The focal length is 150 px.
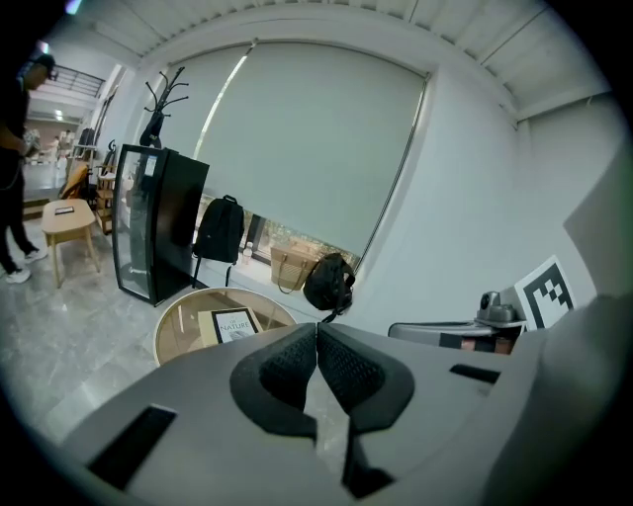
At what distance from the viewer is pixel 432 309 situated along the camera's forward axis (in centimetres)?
95.9

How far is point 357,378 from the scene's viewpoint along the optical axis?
0.061 m

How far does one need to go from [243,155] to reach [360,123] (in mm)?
990

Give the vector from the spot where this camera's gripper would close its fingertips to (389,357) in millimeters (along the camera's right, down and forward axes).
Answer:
(24, -7, -57)

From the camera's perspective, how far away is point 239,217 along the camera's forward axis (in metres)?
1.111

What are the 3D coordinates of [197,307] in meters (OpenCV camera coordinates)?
(-0.574, 0.274, 0.587)

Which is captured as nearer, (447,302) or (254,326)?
(254,326)

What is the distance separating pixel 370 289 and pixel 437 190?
82.0cm

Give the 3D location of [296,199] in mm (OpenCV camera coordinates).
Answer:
(-154, -402, 1110)

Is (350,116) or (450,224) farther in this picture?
(350,116)

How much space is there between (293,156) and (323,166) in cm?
25.5

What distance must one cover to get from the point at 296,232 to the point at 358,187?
2.167 feet

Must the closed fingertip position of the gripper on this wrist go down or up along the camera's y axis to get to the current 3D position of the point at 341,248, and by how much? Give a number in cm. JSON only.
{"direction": "up", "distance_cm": 7.5}

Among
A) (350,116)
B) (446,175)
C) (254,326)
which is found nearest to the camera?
(254,326)

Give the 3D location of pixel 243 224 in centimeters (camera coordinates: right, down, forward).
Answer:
(-60.3, -22.1, 116.6)

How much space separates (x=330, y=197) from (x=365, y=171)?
0.333m

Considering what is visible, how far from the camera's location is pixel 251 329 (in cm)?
51.9

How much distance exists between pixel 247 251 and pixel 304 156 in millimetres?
865

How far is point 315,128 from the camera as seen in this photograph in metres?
0.984

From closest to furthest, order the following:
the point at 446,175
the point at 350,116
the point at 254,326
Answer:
the point at 254,326 < the point at 446,175 < the point at 350,116

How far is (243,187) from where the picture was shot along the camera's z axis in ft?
3.686

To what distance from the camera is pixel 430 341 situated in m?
0.105

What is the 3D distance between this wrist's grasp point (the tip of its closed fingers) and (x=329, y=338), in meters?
0.022

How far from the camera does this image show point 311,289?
38.27 inches

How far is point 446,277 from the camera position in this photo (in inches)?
35.59

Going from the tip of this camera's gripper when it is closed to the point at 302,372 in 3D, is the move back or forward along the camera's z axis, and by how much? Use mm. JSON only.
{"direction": "back", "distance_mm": 31}

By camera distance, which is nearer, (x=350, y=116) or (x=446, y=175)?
(x=446, y=175)
